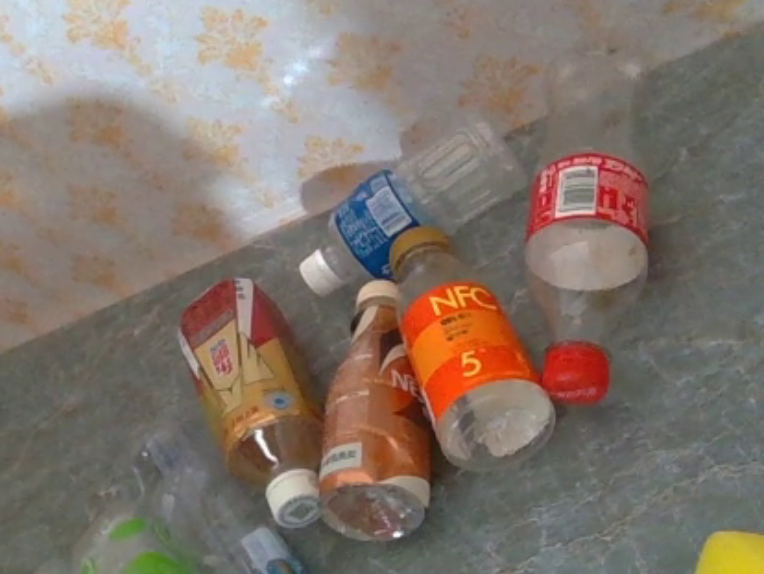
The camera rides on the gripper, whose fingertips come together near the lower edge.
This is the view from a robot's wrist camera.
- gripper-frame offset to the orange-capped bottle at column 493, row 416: Move the gripper 3 inches to the right, 5 inches down and 8 inches forward.
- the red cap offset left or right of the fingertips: 4 inches to the right.
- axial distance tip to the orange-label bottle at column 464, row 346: 10 inches.
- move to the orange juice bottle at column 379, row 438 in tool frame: Measured from the fingertips in gripper coordinates, the orange juice bottle at column 379, row 438 lies 1 inch to the right, 6 inches down and 9 inches forward.
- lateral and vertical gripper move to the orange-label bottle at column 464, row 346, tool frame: The sideways and vertical offset from the gripper's axis to the orange-label bottle at column 464, row 346 is 3 inches to the right and 4 inches down.
